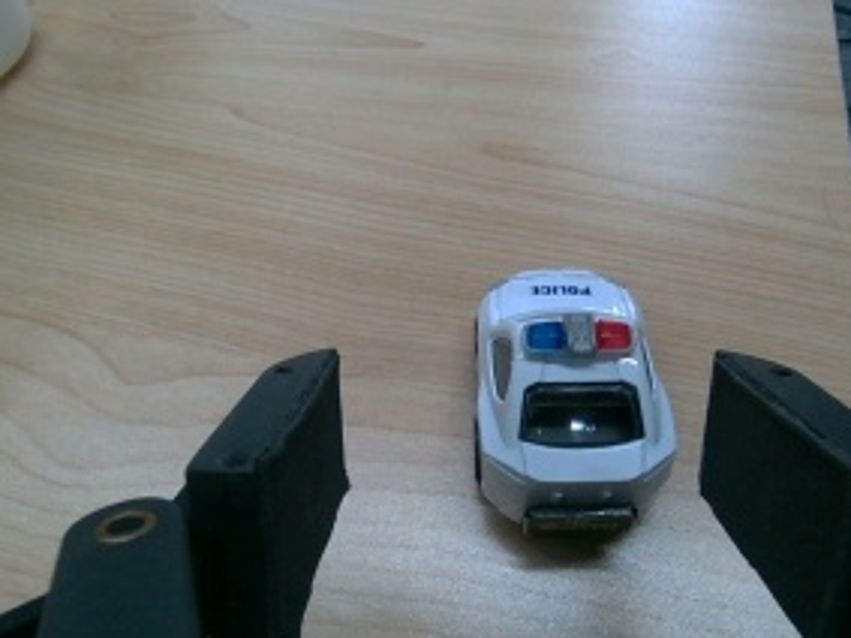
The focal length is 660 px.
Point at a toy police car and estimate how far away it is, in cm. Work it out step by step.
Pixel: (569, 404)
Edges: (479, 401), (669, 401)
Apparent size = 669 - 479 = 190 px
Physical size ~ 3.9 cm
Depth = focal length * physical size / apparent size = 660 * 3.9 / 190 = 13.5 cm
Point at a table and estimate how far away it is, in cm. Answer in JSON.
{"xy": [208, 227], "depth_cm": 19.9}
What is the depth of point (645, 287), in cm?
18.2
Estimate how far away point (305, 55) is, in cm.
24.6
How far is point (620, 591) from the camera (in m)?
0.138
